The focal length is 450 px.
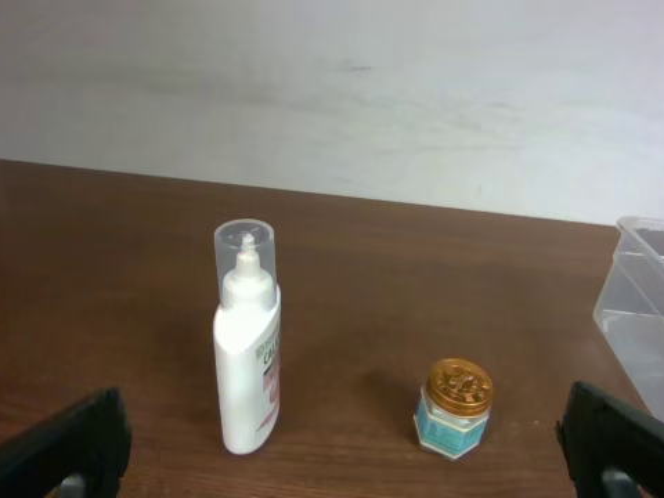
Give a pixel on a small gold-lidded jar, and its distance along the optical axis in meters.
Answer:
(457, 406), 0.257 meters

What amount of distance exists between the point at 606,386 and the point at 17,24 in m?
0.771

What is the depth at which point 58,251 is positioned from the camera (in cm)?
45.9

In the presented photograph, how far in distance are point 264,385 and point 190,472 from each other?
2.74 inches

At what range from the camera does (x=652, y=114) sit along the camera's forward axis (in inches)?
21.23

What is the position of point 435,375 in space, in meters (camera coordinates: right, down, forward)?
(0.063, 0.077, 0.270)

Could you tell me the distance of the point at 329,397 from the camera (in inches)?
12.42

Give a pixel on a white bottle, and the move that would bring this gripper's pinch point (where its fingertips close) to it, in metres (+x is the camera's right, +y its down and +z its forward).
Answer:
(246,345), offset (-0.045, 0.014, 0.132)

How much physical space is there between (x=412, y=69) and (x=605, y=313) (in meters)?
0.350

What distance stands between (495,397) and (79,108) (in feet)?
2.053

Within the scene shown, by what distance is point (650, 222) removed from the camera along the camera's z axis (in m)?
0.377

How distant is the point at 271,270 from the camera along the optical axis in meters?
0.234

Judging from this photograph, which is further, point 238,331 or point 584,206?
point 584,206

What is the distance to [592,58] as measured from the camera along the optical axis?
1.695 feet

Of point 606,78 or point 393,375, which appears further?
point 606,78

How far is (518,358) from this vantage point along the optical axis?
0.363 meters

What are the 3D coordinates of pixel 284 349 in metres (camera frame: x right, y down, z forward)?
(-0.037, 0.079, 0.356)

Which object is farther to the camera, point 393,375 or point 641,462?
point 393,375

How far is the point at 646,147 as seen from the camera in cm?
55.9
